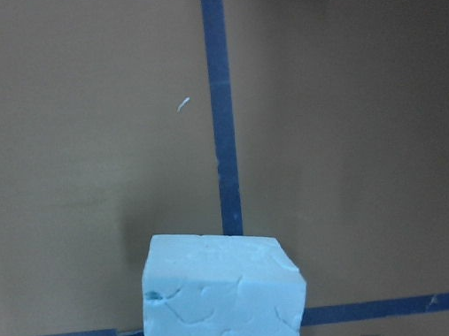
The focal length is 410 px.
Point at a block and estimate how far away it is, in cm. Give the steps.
Pixel: (225, 295)
Endpoints: (143, 322), (299, 324)
Span in the image = sqrt((299 - 143)^2 + (324 - 322)^2) = 156 px
Real span: about 5.6 cm
Distance = focal length * real span / span in the image = 410 * 5.6 / 156 = 14.7 cm
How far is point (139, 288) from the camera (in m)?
0.208
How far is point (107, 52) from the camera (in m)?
0.187
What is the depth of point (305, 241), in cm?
20.6
